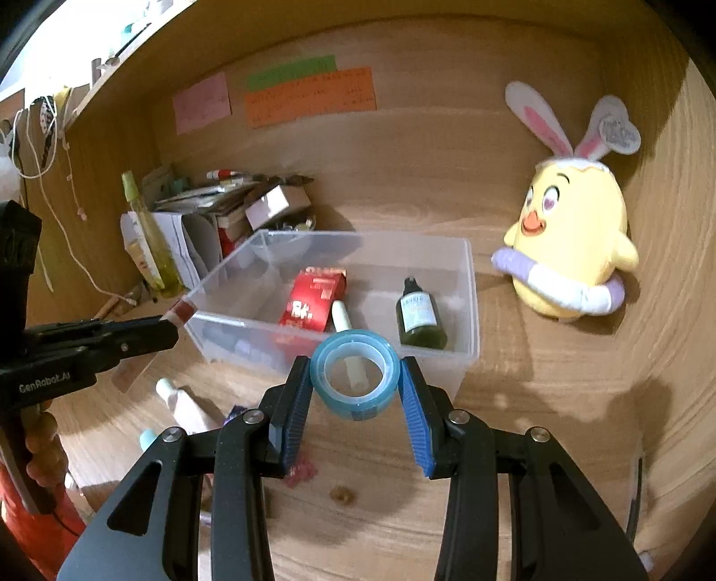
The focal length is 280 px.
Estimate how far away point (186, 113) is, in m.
0.360
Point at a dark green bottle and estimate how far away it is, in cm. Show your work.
Position in the image: (419, 315)
Opposite edges: (396, 316), (437, 312)
Span in the image = √((437 - 396)² + (316 - 312)²) = 41 px
Actual span ≈ 3.7 cm
Depth = focal length · actual span / span in the image = 280 · 3.7 / 41 = 25.3 cm
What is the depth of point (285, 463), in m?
0.065
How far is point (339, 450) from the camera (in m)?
0.187
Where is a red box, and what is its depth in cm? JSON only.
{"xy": [313, 297], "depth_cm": 30.3}
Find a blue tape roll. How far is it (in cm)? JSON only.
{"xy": [356, 380], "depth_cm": 21.8}
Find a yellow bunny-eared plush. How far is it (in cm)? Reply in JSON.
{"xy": [568, 250], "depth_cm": 19.0}
